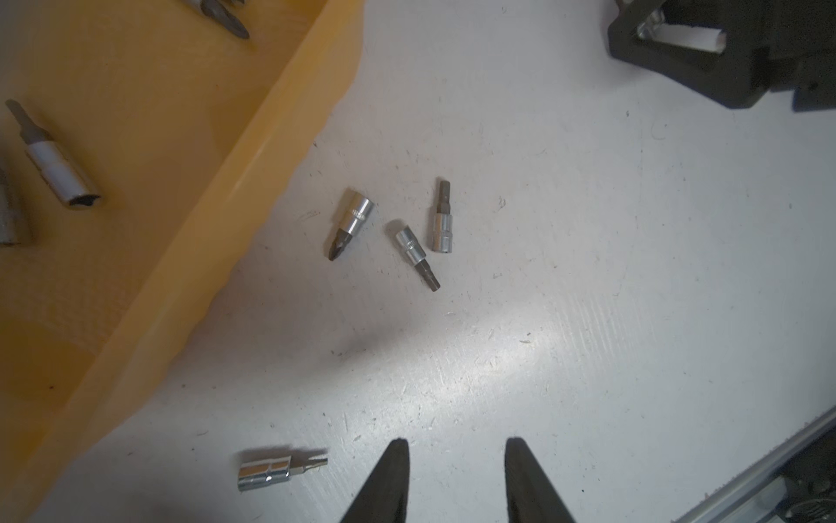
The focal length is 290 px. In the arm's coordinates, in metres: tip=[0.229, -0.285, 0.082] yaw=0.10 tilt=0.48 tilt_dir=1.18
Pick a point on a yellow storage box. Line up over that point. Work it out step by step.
Yellow storage box: pixel (187, 113)
Where the gripper would land: (403, 365)
Offset right in the image ≈ -0.094 m
Offset up in the image ≈ 0.114 m
Image right, in the arm's axes = (cos(yaw), sin(yaw)) = (cos(0.10), sin(0.10)) = (0.995, 0.100)
Image up, in the arm's axes = (-sin(yaw), cos(yaw)) = (-0.100, 0.995)
Move = offset right * image right + offset up * image up = -0.094 * (0.995, 0.100) + 0.114 * (-0.100, 0.995) = (-0.105, 0.104) m
Goal = tip + move = (0.229, -0.285) + (-0.105, 0.104) = (0.124, -0.181) m
Length of the move = sqrt((-0.105)^2 + 0.104^2) = 0.148 m
Lined up to begin with (within 0.02 m)? 0.148 >= 0.02, so no
